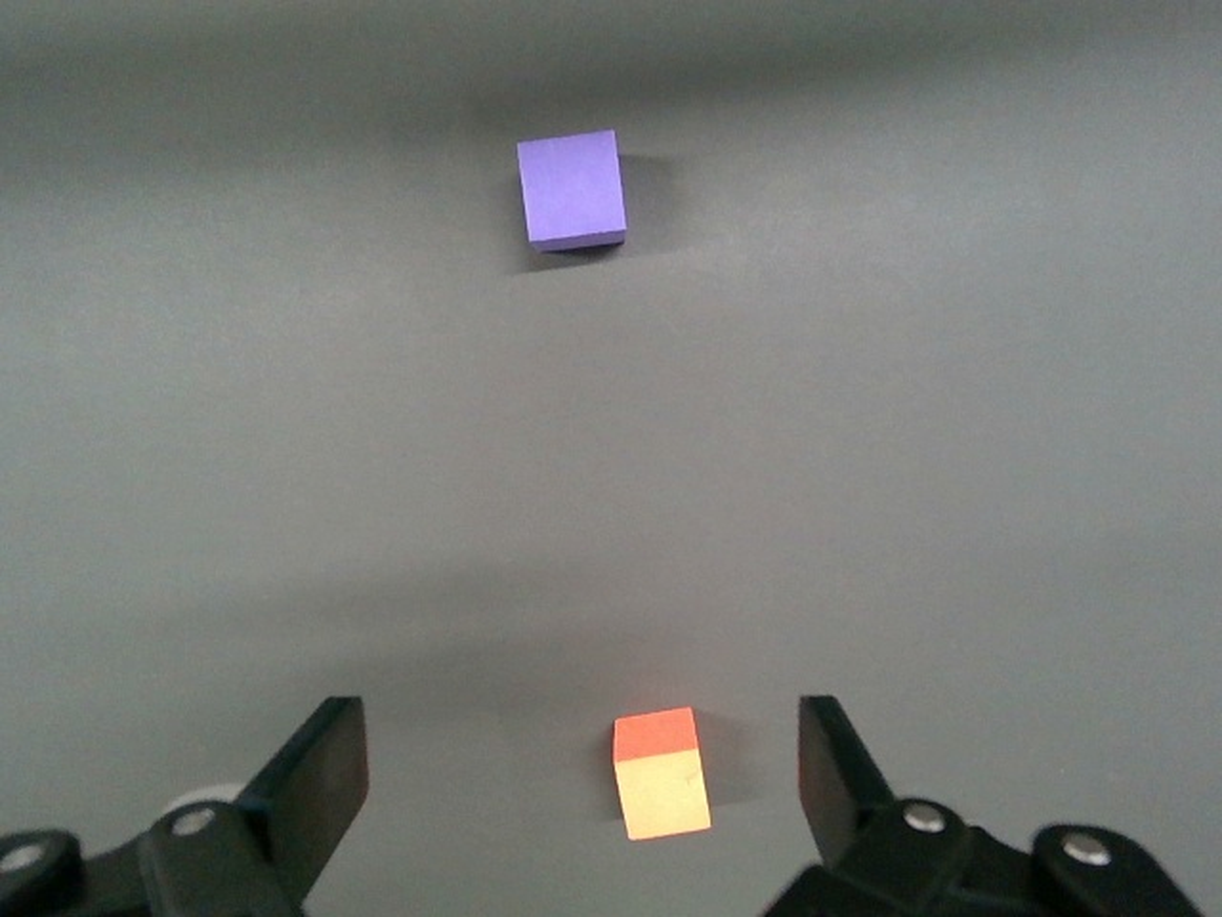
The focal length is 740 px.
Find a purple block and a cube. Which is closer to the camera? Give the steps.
Purple block: pixel (569, 172), depth ≈ 45.9 cm
Cube: pixel (659, 774), depth ≈ 51.9 cm
Comparison: 45.9 < 51.9
Closer: purple block
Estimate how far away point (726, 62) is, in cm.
49.9
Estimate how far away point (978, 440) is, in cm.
53.8
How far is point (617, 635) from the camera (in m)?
0.56
